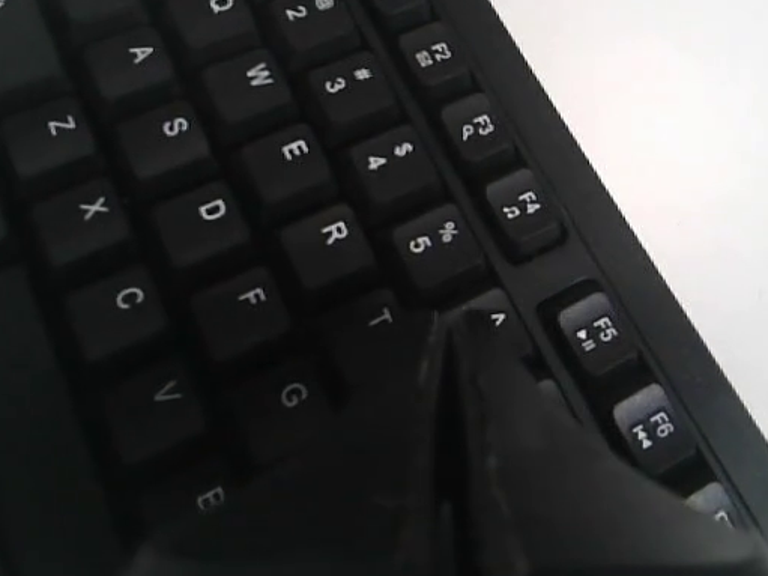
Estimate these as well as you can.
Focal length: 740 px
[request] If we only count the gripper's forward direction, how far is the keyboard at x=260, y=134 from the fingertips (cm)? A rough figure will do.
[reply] Something like 4 cm.
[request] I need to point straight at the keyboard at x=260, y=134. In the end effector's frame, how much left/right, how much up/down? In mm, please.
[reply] It's 37 mm to the left and 33 mm up in the gripper's frame.
